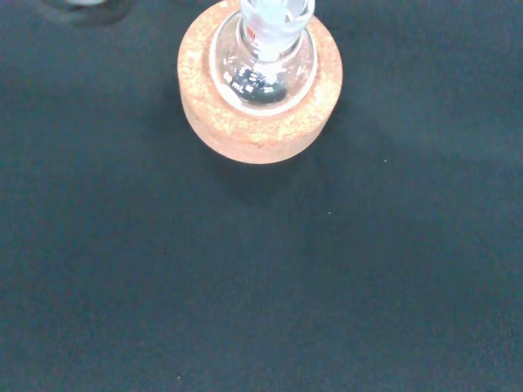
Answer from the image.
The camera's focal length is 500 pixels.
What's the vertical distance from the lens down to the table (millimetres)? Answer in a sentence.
The camera is at 242 millimetres.
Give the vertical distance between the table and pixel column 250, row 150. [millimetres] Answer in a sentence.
Its height is 19 millimetres.
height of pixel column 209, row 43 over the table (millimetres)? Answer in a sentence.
It's 32 millimetres up.
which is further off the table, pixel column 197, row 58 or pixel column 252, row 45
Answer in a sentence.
It's pixel column 252, row 45.
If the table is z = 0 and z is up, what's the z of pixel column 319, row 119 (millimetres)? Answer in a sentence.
It's 28 millimetres up.
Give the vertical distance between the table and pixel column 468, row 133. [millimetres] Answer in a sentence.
It's 0 millimetres up.
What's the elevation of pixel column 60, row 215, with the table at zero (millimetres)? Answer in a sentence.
It's 0 millimetres up.
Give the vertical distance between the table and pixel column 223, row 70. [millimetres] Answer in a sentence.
Its height is 36 millimetres.
